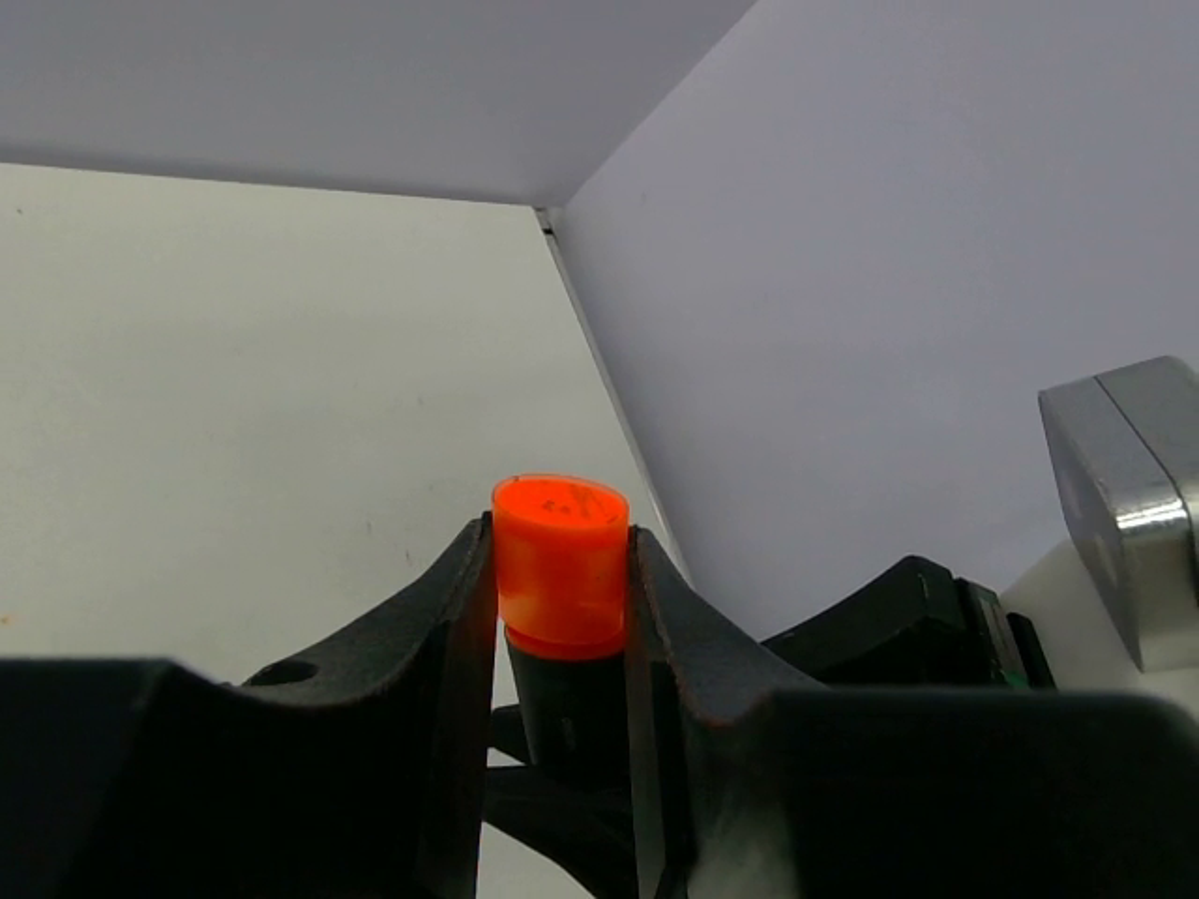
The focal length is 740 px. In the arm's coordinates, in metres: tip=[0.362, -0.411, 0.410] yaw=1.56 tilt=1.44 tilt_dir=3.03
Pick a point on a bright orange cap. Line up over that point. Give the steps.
Bright orange cap: pixel (559, 562)
Where the gripper would land: (567, 541)
Error right in the picture ≈ -0.008 m
Error up in the picture ≈ -0.009 m
Picture right, in the arm's axes = (cos(yaw), sin(yaw)) = (cos(1.56), sin(1.56)) = (0.011, 1.000)
Picture up, in the arm's axes = (-sin(yaw), cos(yaw)) = (-1.000, 0.011)
Move = error right × picture right + error up × picture up = -0.008 × (0.011, 1.000) + (-0.009) × (-1.000, 0.011) = (0.009, -0.008) m
Goal = tip + move = (0.362, -0.411) + (0.009, -0.008) = (0.371, -0.419) m
Distance to move = √(0.009² + (-0.008)²) = 0.012 m
Lined up before moving (within 0.02 m)? 0.012 < 0.02, so yes
